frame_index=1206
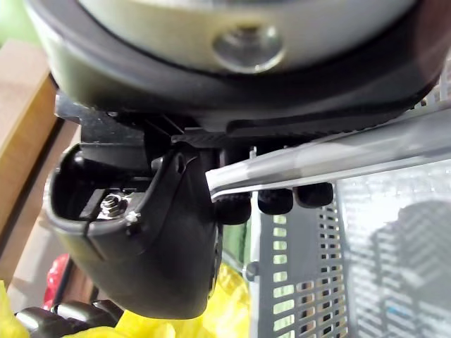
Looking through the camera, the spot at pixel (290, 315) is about 9 inches away.
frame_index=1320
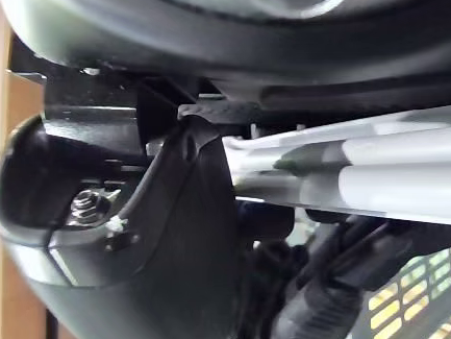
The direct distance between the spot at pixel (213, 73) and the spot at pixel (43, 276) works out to 2 inches.
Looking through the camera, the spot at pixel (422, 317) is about 10 inches away.
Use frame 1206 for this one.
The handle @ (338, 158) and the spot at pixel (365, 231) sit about 11 inches from each other.
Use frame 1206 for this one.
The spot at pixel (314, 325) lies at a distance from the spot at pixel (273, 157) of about 10 inches.
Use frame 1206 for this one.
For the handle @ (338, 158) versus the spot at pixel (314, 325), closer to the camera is the handle @ (338, 158).
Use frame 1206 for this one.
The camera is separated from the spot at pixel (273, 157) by 4 inches.
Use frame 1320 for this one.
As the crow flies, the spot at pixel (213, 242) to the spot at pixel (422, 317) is 11 inches.
